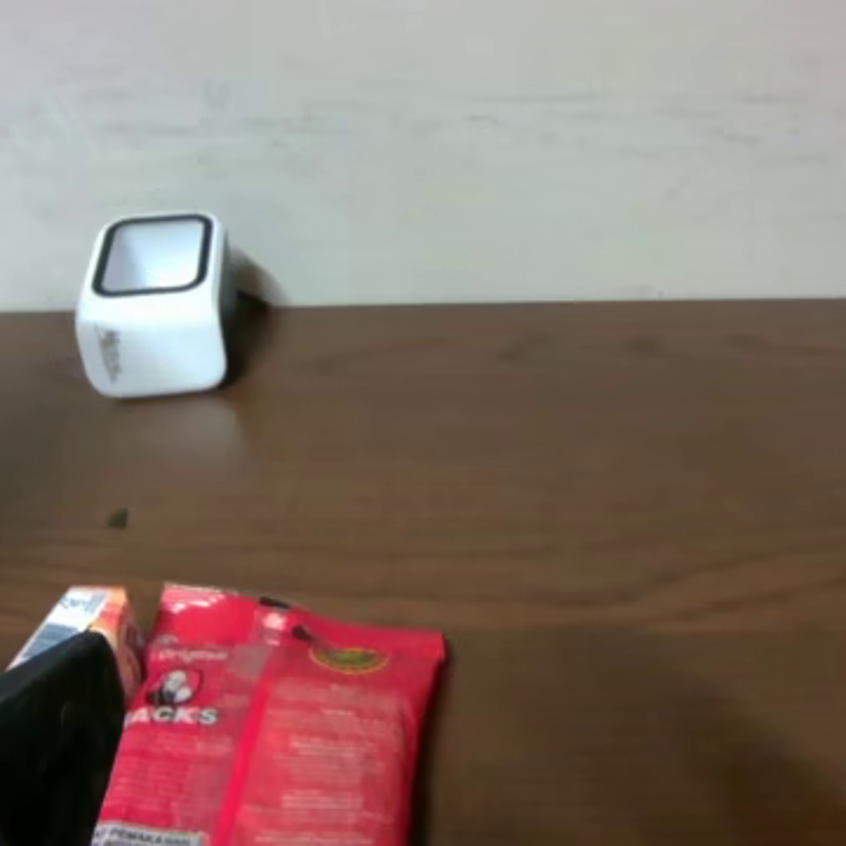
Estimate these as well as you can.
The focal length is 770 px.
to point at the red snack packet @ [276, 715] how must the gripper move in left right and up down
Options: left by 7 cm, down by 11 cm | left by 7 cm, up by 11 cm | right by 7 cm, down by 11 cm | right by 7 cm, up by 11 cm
left by 7 cm, down by 11 cm

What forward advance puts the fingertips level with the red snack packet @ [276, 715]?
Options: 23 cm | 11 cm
11 cm

